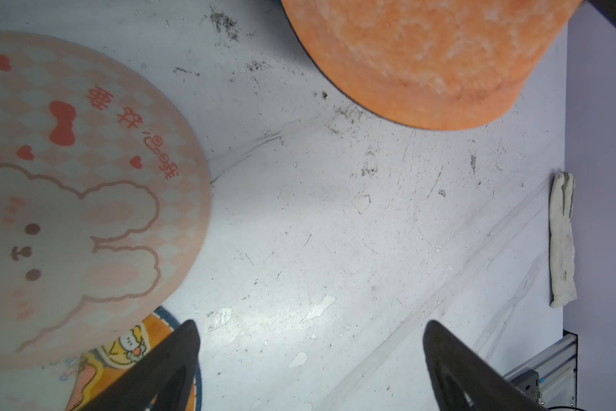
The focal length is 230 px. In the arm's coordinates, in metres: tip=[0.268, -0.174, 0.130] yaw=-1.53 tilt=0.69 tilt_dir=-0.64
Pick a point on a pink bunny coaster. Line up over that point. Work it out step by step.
Pink bunny coaster: pixel (79, 214)
Where the gripper would land: (254, 273)
Offset right in the picture ≈ -0.110 m
Offset up in the picture ≈ 0.048 m
Picture right, in the arm's axes = (cos(yaw), sin(yaw)) = (cos(-1.53), sin(-1.53)) = (0.041, -0.999)
Picture up, in the arm's axes = (-sin(yaw), cos(yaw)) = (0.999, 0.041)
Move = offset right * picture right + offset up * picture up = -0.110 * (0.041, -0.999) + 0.048 * (0.999, 0.041) = (0.043, 0.112) m
Goal = tip + move = (0.268, -0.174) + (0.043, 0.112) = (0.311, -0.062) m
Length of the move = sqrt(0.043^2 + 0.112^2) = 0.120 m
Lined up before moving (within 0.02 m)? 0.120 >= 0.02, so no
